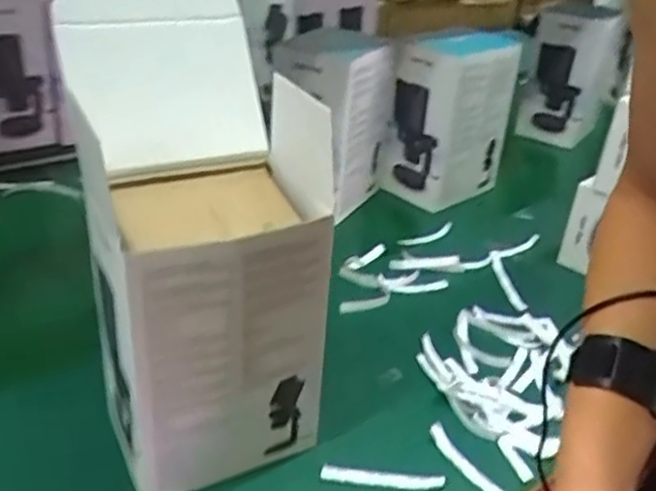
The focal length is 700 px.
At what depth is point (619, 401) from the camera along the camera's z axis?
42.3 centimetres

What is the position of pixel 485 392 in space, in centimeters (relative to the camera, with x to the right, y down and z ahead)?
(15.0, 14.1, 66.9)

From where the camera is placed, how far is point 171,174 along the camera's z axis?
1.757 feet

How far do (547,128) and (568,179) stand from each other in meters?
0.118

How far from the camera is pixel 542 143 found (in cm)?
129.3

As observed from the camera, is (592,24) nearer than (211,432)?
No

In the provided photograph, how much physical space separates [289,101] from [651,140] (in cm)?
25.5

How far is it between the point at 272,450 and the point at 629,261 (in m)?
0.317

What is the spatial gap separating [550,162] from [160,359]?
1.018 metres

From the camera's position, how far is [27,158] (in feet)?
3.399

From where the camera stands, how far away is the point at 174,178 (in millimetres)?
526

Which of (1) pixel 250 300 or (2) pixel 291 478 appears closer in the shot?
(1) pixel 250 300

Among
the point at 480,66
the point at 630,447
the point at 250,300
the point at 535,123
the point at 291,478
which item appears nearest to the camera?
the point at 630,447

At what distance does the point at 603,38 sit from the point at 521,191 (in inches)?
11.48

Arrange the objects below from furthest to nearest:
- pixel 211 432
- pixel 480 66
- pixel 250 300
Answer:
pixel 480 66 → pixel 211 432 → pixel 250 300

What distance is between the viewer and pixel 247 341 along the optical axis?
19.67 inches

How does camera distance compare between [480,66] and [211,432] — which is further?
[480,66]

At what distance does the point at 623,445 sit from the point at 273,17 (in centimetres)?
92.5

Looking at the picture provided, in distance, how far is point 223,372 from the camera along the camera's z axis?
0.504 metres

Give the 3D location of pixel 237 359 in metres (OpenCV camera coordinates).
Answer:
(-0.065, 0.082, 0.503)

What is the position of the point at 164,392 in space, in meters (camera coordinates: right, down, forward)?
(-0.115, 0.103, 0.490)

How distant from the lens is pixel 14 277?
861mm

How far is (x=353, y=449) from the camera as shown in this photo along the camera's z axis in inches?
24.15
